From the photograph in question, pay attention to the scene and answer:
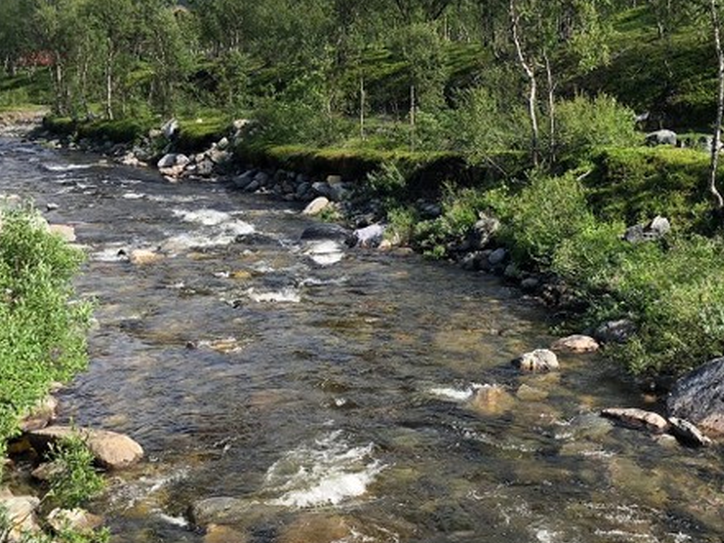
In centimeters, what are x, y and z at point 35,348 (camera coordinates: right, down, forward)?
(-642, 156, 1850)

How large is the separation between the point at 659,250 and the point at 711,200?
5.10 metres

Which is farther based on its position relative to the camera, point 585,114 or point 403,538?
point 585,114

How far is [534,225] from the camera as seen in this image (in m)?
39.2

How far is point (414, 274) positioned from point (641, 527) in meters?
23.3

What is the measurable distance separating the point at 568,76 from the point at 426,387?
132ft

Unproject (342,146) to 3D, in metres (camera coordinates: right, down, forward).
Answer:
(-1.31, -9.09, 68.18)

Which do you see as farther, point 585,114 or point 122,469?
point 585,114

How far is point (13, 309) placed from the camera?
69.0 ft

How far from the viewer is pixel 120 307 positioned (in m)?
32.9

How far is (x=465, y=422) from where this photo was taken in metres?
21.8

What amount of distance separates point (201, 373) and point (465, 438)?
849cm

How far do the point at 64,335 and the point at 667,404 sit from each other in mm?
14303

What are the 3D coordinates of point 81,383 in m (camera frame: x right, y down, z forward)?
(-7.42, 3.01, 24.73)

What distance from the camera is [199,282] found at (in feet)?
121

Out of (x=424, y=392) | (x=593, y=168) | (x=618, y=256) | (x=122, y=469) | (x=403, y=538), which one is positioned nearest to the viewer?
(x=403, y=538)

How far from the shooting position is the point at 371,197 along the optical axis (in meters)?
56.2

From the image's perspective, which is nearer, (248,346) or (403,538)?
(403,538)

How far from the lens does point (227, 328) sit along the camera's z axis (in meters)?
30.3

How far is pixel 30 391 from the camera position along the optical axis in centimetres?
1750

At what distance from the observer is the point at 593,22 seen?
163 feet

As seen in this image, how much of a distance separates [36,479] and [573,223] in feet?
87.8

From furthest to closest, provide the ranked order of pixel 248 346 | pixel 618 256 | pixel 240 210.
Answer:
pixel 240 210, pixel 618 256, pixel 248 346
